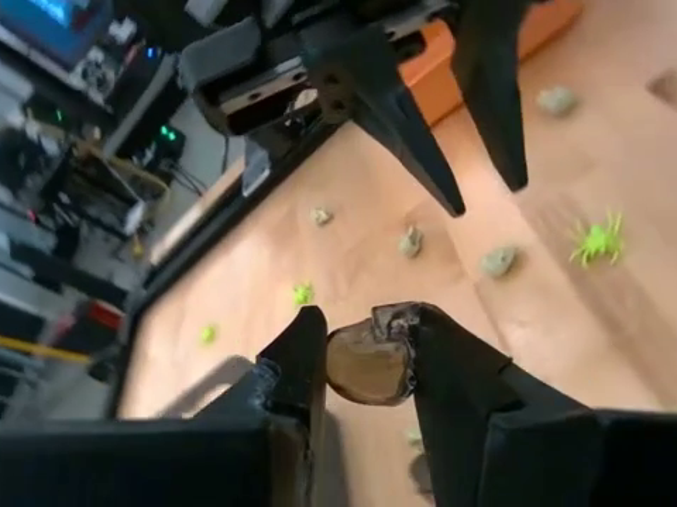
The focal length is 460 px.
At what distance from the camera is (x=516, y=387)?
67 millimetres

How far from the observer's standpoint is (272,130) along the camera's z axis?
551 millimetres

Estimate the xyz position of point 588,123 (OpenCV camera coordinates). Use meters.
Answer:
(0.155, -0.081, 0.290)

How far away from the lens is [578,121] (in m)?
0.30

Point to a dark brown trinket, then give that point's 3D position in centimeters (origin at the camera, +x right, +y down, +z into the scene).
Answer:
(368, 362), at (0.6, 2.4, 10.0)

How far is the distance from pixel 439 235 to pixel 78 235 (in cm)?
480.1

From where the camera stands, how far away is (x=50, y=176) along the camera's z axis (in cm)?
400.2

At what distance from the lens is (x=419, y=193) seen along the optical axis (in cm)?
37.4

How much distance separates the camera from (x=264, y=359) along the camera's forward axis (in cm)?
7.8

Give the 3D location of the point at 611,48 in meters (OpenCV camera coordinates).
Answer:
(0.180, -0.136, 0.308)

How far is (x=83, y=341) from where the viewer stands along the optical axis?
3571 mm

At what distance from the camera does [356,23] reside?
175mm

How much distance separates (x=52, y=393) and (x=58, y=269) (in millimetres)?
1648

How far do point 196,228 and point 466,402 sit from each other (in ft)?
2.14

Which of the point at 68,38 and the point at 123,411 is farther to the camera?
the point at 68,38

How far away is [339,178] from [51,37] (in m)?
0.65

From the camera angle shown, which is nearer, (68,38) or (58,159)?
(68,38)

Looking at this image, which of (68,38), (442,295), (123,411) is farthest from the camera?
(68,38)
